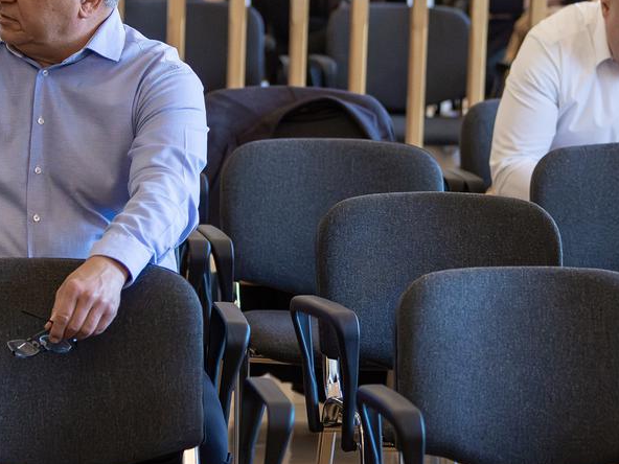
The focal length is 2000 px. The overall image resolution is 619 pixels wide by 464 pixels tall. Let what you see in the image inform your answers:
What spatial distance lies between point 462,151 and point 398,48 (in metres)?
1.44

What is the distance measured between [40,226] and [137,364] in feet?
1.36

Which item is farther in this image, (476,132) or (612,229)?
(476,132)

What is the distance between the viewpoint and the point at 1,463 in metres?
2.97

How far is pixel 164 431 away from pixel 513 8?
4653 mm

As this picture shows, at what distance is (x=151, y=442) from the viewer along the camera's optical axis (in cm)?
299

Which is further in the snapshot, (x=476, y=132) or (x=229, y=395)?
(x=476, y=132)

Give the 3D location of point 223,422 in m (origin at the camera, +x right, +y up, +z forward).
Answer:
(-0.13, -0.29, 3.08)

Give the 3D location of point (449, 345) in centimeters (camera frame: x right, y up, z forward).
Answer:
(21, -17, 303)

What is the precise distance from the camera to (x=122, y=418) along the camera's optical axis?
2.99 metres

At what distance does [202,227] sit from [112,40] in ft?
2.99

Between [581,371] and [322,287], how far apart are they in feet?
2.33

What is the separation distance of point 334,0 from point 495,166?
293 cm

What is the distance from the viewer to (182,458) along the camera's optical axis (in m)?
3.06

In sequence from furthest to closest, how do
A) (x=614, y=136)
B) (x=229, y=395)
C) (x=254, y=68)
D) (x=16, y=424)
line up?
(x=254, y=68) > (x=614, y=136) > (x=229, y=395) > (x=16, y=424)

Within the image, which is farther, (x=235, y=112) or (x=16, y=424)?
(x=235, y=112)

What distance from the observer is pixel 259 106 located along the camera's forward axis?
4.94 metres

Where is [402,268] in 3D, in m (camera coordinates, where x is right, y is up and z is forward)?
(0.17, -0.07, 3.70)

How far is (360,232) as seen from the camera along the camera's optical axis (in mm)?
3684

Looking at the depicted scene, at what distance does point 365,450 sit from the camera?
3011 millimetres

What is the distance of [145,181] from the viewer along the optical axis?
3.16m

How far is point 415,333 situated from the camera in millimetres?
3011

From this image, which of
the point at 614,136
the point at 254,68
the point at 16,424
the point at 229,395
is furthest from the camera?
the point at 254,68
